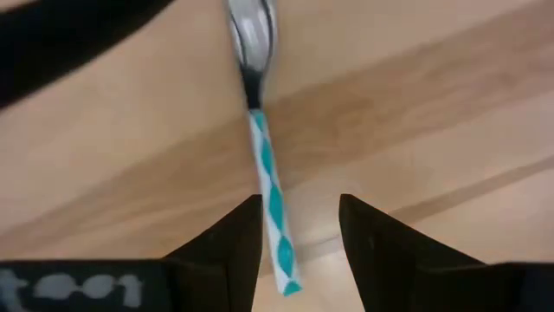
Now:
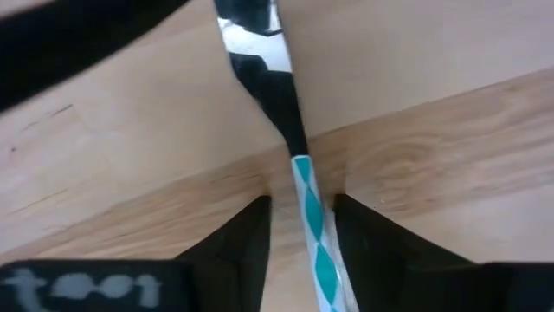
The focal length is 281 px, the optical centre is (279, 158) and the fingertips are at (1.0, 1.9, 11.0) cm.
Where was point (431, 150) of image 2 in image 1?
[374, 101]
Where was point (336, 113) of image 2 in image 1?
[304, 72]
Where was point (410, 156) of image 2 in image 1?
[359, 107]
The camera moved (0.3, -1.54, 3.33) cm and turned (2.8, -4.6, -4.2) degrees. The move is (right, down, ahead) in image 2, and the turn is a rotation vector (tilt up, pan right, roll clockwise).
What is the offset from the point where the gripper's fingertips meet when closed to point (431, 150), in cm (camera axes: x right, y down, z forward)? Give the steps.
Match in image 1: (374, 101)
Lens distortion: small
Corrected for the turn = (374, 101) rotated by (-2.8, 4.6, 4.2) degrees = (403, 122)
Disparity in x = 403 − 431 = -28 px
Pixels from centre = 403 − 279 = 124 px
Depth = (focal length × move right − pixels from centre × move ahead) ÷ disparity = (281 × 0.3 − 124 × 3.33) ÷ (-28) = (84.3 − 412.92) ÷ (-28) = -328.62 ÷ (-28) = 11.7 cm
Right of the camera = (x − centre x) × depth ÷ focal length = (431 − 279) × 11.7 ÷ 281 = 6.3 cm
Down from the camera = (y − centre y) × depth ÷ focal length = (150 − 158) × 11.7 ÷ 281 = -0.3 cm
From the fingertips = (right, down, depth) − fingertips = (6.3, -0.3, 11.7) − (1.0, 1.9, 11.0) = (5.3, -2.2, 0.7) cm
Is that point where the fingertips would close? no
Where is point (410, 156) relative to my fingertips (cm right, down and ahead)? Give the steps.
Match in image 1: (359, 107)
Lens distortion: small
Corrected for the turn = (359, 107) rotated by (-2.8, 4.6, 4.2) degrees = (386, 127)
Disparity in y = 127 − 156 = -29 px
Pixels from centre = 127 − 158 = -31 px
Depth = (focal length × move down − pixels from centre × move ahead) ÷ disparity = (281 × (-1.54) − (-31) × 3.33) ÷ (-29) = (-432.74 − (-103.23)) ÷ (-29) = -329.51 ÷ (-29) = 11.4 cm
Right of the camera = (x − centre x) × depth ÷ focal length = (410 − 279) × 11.4 ÷ 281 = 5.3 cm
Down from the camera = (y − centre y) × depth ÷ focal length = (156 − 158) × 11.4 ÷ 281 = -0.1 cm
From the fingertips = (right, down, depth) − fingertips = (5.3, -0.1, 11.4) − (1.0, 1.9, 11.0) = (4.3, -2.0, 0.4) cm
Is that point where the fingertips would close? maybe
